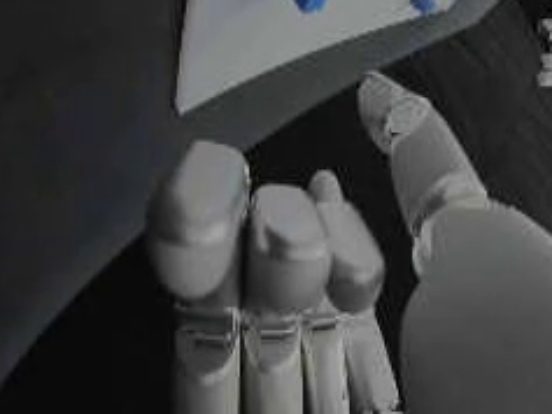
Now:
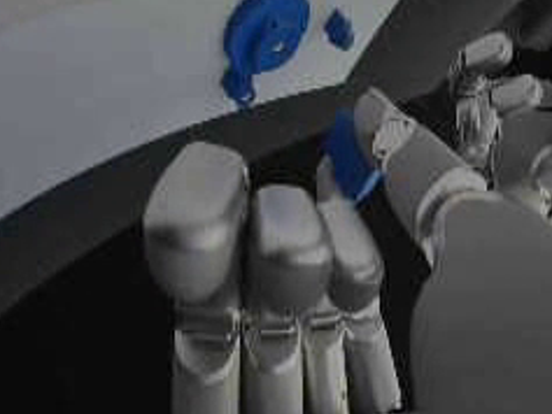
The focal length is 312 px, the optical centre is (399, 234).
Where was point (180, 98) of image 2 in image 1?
[384, 4]
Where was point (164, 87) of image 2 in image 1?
out of view
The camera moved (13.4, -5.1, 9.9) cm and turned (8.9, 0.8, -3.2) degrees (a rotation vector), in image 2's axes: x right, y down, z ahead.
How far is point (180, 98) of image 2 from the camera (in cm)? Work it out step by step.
In image 1: (384, 4)
Lens distortion: too large to triangulate
Depth by eye ≈ 16.7 cm
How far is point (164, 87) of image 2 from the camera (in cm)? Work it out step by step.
In image 1: out of view, so can't triangulate
Depth by eye ≈ 14.8 cm
